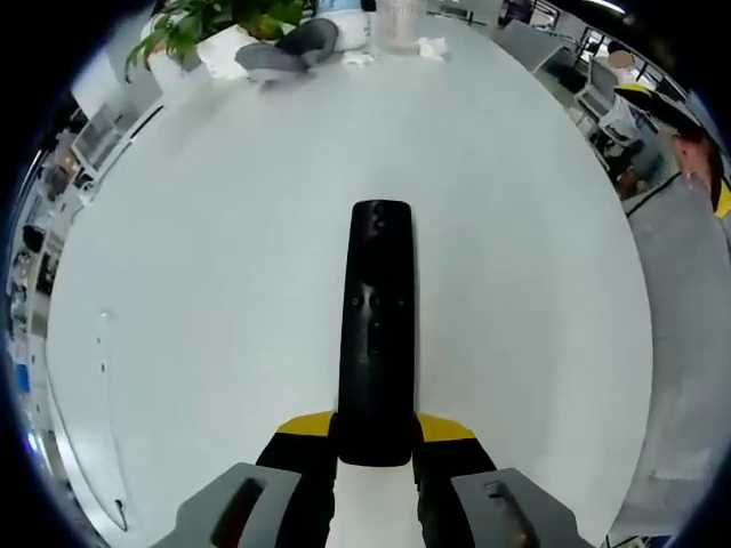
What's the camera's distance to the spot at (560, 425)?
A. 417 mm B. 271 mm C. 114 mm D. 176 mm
C
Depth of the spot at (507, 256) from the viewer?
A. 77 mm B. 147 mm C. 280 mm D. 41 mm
B
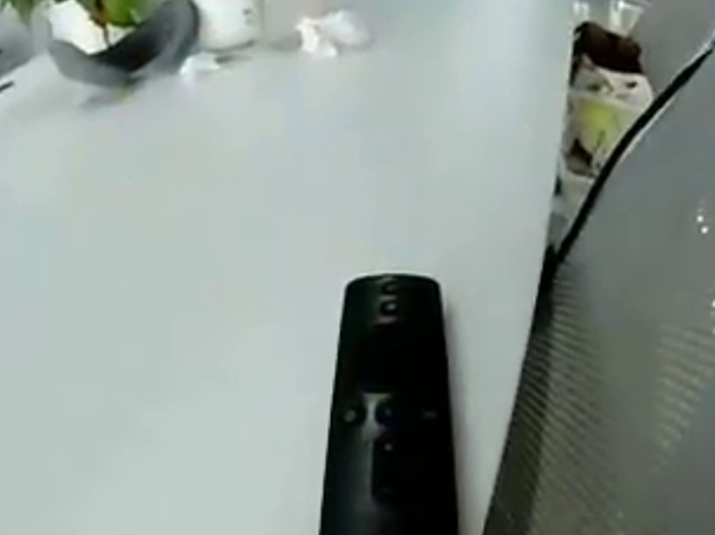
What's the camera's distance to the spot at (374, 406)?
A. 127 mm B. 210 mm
A
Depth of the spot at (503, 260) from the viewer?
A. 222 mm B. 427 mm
A
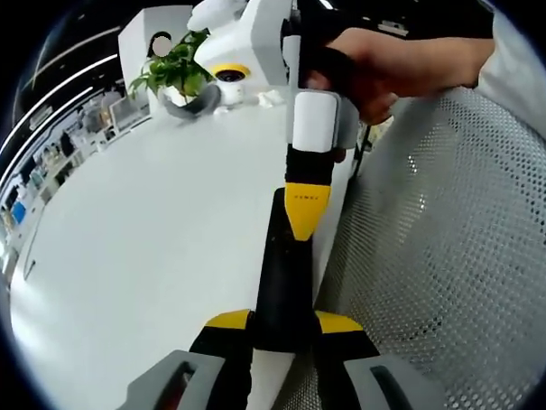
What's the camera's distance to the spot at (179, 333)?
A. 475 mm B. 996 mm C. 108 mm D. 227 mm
C
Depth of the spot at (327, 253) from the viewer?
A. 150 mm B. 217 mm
A
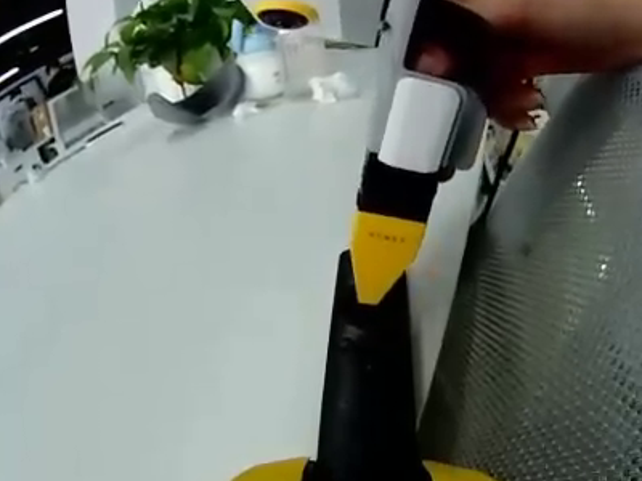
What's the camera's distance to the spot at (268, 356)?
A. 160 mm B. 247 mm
A
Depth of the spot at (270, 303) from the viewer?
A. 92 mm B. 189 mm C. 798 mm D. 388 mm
B
